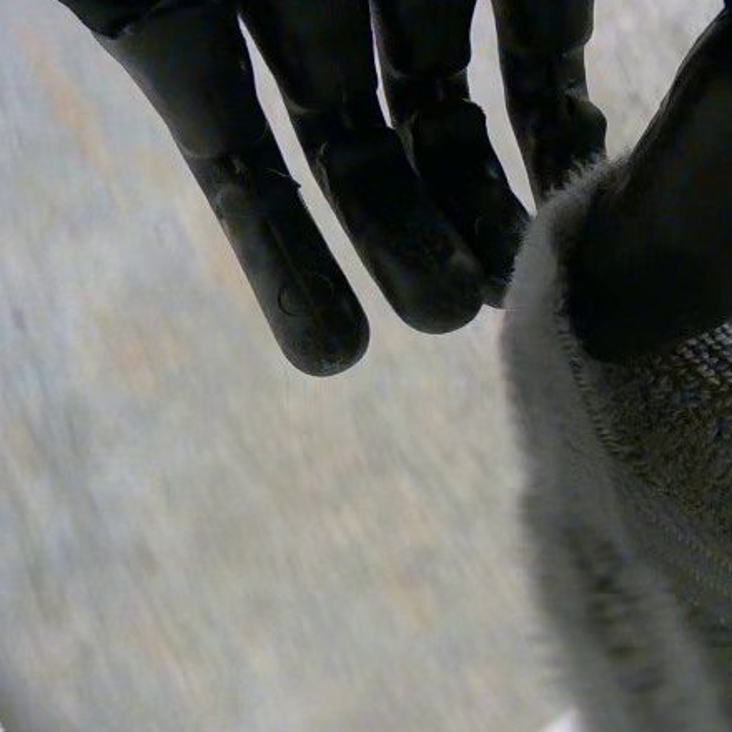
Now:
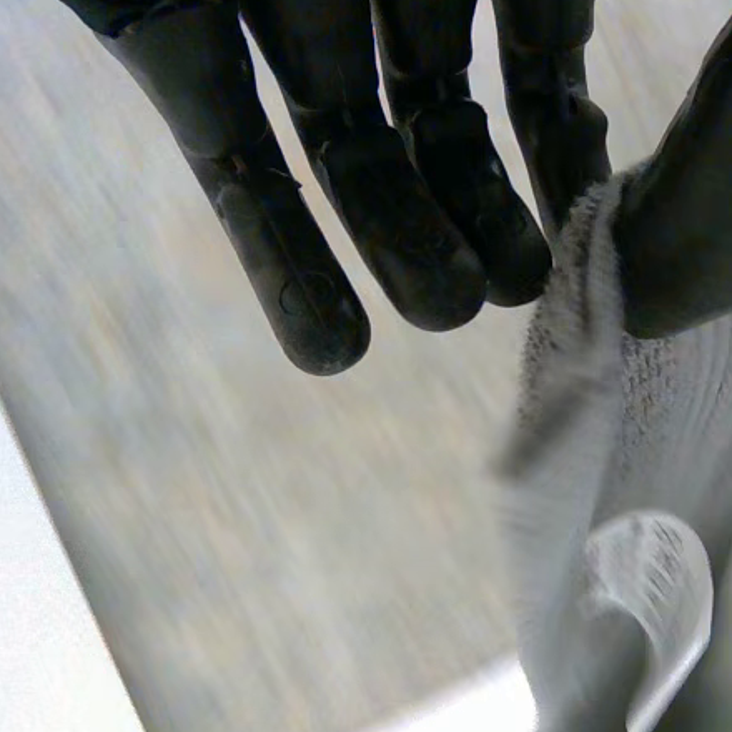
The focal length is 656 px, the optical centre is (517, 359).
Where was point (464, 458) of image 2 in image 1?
[434, 546]
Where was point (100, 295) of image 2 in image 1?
[14, 422]
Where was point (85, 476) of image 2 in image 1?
[14, 626]
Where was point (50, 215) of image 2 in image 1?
out of view
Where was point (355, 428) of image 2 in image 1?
[313, 530]
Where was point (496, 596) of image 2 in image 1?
[483, 688]
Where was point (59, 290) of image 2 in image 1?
out of view
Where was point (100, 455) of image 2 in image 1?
[30, 599]
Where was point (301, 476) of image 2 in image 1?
[260, 591]
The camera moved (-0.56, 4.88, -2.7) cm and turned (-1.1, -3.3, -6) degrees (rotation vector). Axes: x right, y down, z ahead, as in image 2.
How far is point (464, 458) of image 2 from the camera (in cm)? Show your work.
Match in image 1: (434, 546)
Lens distortion: small
Without the rotation = (434, 546) rotated by (1.1, 3.3, 6) degrees = (454, 524)
Parallax in y = 524 - 458 = 66 px
Pixels from centre = 524 - 359 = 165 px
Depth = (focal length * move down - pixels from centre * move ahead) / parallax = (656 * 4.88 - 165 * (-2.7)) / 66 = (3201.28 - (-445.5)) / 66 = 3646.78 / 66 = 55.3 cm
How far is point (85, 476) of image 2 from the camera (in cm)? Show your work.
Match in image 1: (14, 626)
Lens distortion: small
Without the rotation = (14, 626) rotated by (1.1, 3.3, 6) degrees = (52, 551)
Parallax in y = 551 - 476 = 75 px
Pixels from centre = 551 - 359 = 192 px
Depth = (focal length * move down - pixels from centre * move ahead) / parallax = (656 * 4.88 - 192 * (-2.7)) / 75 = (3201.28 - (-518.4)) / 75 = 3719.68 / 75 = 49.6 cm
